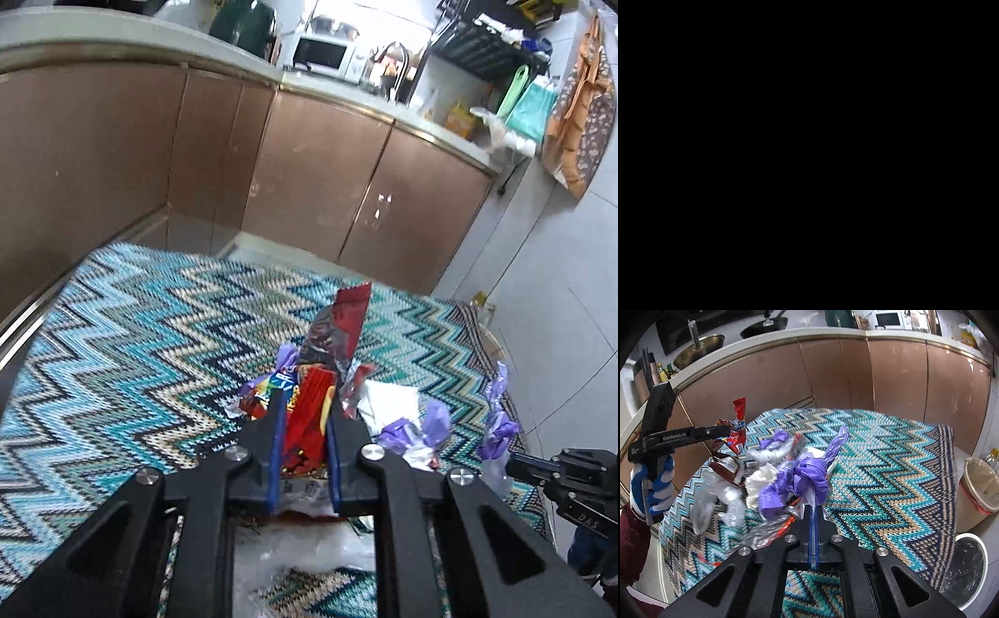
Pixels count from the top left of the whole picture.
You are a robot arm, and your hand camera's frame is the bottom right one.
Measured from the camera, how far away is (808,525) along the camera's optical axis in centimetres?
9.0

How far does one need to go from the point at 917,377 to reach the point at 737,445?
3.423 feet

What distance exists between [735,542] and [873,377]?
4.008 ft

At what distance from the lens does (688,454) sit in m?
0.423

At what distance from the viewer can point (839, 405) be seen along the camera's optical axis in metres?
0.832

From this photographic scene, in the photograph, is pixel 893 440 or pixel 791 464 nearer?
pixel 791 464

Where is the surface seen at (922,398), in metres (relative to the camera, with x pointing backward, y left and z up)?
(-0.676, -0.722, 0.484)

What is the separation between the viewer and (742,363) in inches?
15.79

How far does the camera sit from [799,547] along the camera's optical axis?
72mm

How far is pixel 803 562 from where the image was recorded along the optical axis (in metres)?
0.063

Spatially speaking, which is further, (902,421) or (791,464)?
(902,421)

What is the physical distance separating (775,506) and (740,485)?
0.286ft

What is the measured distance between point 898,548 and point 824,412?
35.1 cm

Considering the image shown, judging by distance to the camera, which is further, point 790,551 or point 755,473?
point 755,473

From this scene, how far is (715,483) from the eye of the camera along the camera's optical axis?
0.674 ft

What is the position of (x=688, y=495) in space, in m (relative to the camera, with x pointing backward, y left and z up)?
(-0.279, 0.332, -0.063)

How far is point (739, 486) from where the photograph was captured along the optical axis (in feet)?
0.670
